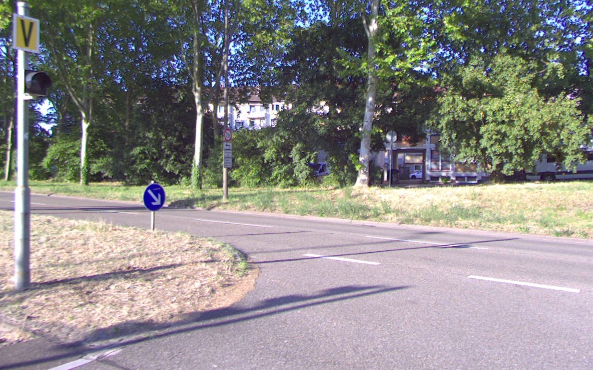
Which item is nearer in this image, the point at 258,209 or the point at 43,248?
the point at 43,248

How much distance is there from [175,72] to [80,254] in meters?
33.8

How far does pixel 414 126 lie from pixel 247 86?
20793 millimetres

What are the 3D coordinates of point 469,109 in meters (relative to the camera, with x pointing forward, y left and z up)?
(22.46, -7.76, 3.26)

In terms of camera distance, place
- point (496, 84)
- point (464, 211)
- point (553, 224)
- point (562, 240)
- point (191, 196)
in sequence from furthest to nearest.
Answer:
point (496, 84)
point (191, 196)
point (464, 211)
point (553, 224)
point (562, 240)

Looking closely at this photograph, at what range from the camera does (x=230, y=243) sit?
10126mm

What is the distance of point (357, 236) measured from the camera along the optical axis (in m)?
12.3

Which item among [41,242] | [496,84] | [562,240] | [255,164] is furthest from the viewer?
[255,164]

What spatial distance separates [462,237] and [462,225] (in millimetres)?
2558

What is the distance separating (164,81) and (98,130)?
7.40m

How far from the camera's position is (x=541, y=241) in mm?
12556

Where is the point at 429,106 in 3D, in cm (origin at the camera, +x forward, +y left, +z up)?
(2498, -664, 380)

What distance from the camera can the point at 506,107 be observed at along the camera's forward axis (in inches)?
879

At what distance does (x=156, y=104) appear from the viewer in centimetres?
4038

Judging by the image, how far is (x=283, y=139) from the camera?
104 ft

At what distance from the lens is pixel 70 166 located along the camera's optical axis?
42.2 m

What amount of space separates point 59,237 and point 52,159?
38.7 m

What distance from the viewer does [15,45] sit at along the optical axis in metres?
5.61

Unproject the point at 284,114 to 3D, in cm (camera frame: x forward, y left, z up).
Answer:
(2905, 72, 398)

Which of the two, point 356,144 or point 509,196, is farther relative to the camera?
point 356,144

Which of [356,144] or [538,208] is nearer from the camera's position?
[538,208]

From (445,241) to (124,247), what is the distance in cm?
739

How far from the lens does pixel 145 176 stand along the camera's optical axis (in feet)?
126
